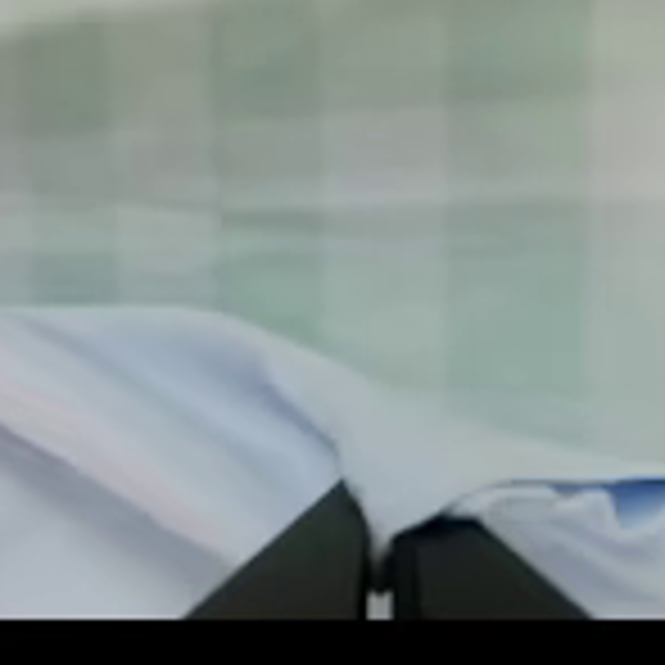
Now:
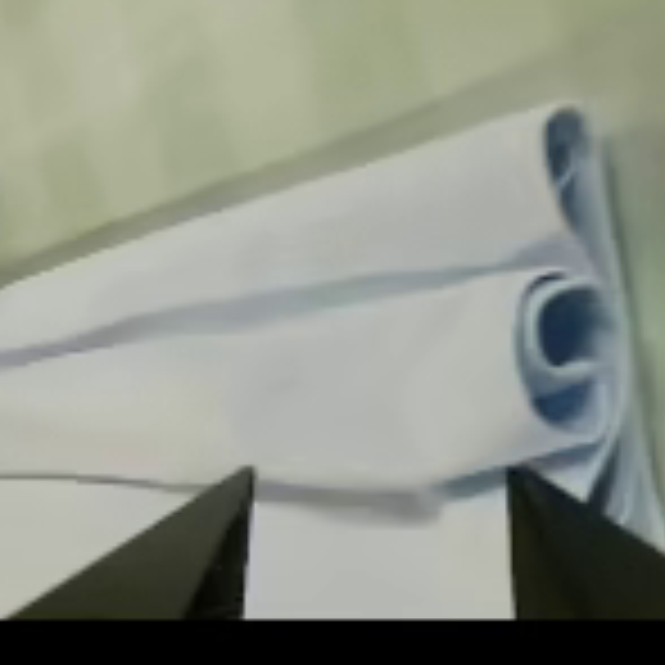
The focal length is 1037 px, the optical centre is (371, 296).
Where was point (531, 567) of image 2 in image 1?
on the gripper
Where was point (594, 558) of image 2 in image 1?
on the gripper
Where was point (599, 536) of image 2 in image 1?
on the gripper
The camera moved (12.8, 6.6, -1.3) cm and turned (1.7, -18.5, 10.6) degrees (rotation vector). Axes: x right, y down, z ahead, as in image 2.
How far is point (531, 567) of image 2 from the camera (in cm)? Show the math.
In image 1: it moves with the camera, so can't triangulate
Estimated depth ≈ 17.7 cm
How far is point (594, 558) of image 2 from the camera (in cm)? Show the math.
In image 1: it moves with the camera, so can't triangulate
Estimated depth ≈ 15.0 cm
